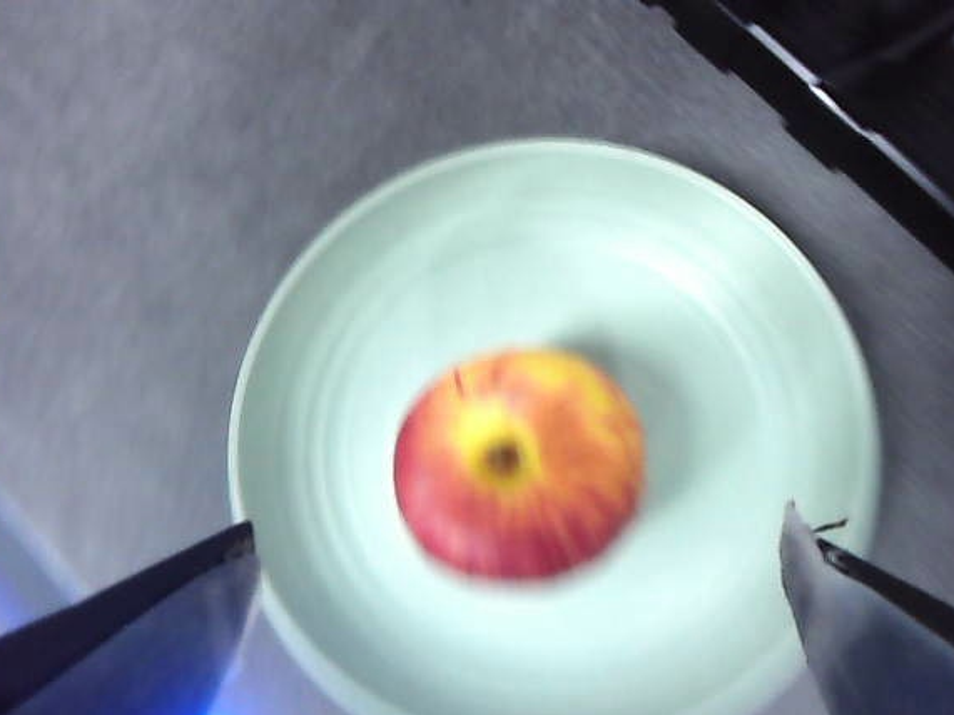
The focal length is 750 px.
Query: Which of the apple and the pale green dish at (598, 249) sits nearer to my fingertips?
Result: apple
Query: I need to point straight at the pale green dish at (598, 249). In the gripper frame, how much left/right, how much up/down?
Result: 2.4 cm right, 2.9 cm up
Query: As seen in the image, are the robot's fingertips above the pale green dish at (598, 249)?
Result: no
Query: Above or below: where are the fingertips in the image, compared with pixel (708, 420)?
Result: below
